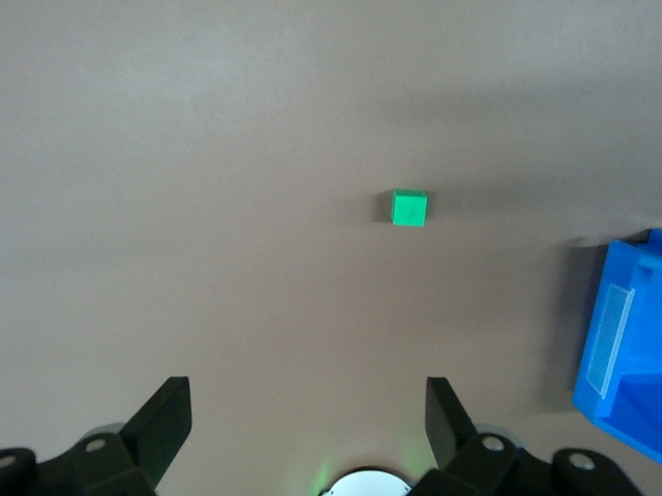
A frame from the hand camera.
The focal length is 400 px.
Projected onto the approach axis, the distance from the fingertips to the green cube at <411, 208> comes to 30.4 centimeters.
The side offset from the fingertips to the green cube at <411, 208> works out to 9.8 centimeters to the right.
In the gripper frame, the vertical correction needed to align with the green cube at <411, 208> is 8.7 centimeters up.
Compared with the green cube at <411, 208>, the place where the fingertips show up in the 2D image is lower.
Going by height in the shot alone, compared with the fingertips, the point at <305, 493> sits lower.
